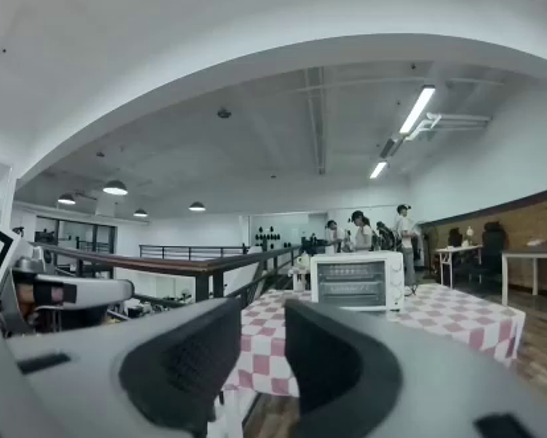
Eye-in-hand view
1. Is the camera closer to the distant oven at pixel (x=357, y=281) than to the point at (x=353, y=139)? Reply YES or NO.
YES
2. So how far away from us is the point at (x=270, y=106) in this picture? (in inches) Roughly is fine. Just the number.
128
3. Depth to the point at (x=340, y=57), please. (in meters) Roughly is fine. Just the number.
0.97
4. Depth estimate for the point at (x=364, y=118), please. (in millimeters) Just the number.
3611
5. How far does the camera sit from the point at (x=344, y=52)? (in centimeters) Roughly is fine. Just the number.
93
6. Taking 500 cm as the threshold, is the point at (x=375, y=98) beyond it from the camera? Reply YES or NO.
NO
